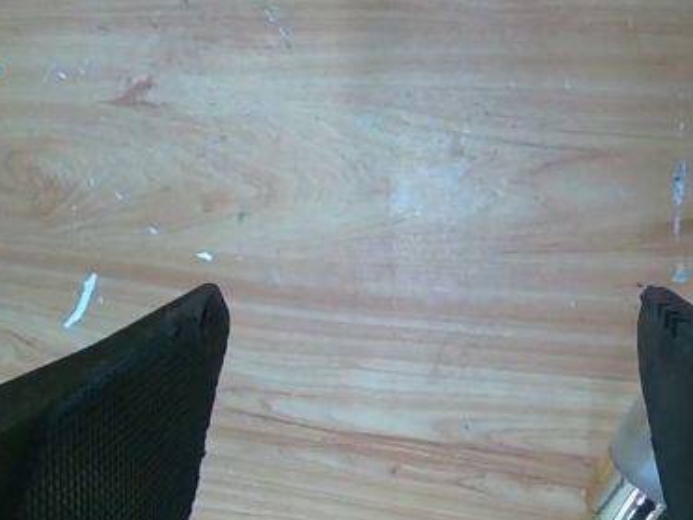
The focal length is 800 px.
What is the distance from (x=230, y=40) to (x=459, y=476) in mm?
192

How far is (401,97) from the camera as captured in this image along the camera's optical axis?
0.287 meters

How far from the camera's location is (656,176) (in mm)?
256

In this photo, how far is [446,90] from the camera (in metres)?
0.279

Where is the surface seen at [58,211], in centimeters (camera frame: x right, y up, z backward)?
(-12.3, 2.2, -36.9)

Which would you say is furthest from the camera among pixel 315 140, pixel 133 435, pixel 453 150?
pixel 315 140

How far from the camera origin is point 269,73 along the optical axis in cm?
30.7

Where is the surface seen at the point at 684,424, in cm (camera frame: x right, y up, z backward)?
(4.9, -2.4, -11.2)

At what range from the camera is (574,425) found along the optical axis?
29.4 cm

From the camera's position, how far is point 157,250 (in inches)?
13.88

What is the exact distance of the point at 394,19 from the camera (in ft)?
0.919

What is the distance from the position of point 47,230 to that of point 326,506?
17.2 cm

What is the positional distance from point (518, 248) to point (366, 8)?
0.102m

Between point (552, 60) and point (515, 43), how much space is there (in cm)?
1.4

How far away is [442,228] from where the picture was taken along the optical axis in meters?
0.294

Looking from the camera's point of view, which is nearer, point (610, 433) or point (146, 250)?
point (610, 433)

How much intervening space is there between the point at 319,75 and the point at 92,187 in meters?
0.120

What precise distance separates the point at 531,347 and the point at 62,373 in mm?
213

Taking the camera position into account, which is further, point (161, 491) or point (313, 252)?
point (313, 252)

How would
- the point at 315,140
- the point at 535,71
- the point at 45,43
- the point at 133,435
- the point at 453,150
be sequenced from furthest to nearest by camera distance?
the point at 45,43, the point at 315,140, the point at 453,150, the point at 535,71, the point at 133,435

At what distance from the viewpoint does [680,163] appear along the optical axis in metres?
0.251

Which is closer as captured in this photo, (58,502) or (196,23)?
(58,502)

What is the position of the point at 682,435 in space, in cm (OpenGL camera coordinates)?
(5.0, -2.6, -11.4)
